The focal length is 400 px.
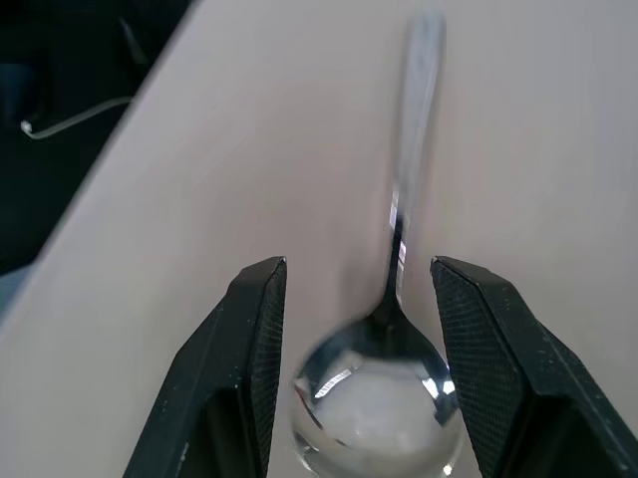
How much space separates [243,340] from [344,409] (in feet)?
0.183

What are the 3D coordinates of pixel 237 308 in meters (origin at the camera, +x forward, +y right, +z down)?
(0.073, -0.015, 0.013)

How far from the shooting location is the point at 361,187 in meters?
0.135

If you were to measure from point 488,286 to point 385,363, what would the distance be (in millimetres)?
44

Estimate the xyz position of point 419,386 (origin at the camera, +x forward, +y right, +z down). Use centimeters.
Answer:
(10.8, 2.7, 4.0)

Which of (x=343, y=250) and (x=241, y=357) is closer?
(x=241, y=357)

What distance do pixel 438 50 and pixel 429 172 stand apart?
0.057 meters

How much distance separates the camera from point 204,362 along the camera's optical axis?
6.2 cm

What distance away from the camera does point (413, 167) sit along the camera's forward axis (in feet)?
0.440

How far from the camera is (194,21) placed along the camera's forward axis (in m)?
0.196

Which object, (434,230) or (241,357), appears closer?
(241,357)

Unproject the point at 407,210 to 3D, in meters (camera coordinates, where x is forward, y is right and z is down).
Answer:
(0.128, 0.028, -0.010)

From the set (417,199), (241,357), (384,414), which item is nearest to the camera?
(241,357)

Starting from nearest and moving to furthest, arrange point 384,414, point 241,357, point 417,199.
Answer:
1. point 241,357
2. point 384,414
3. point 417,199

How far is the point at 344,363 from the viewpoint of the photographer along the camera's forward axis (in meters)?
0.111

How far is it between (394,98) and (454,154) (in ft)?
0.109

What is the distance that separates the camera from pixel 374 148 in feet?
0.461

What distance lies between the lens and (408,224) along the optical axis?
0.410 feet

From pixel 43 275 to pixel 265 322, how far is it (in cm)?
11.5

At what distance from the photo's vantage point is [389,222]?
0.127m

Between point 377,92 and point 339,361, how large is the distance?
10.0cm

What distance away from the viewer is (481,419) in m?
0.071
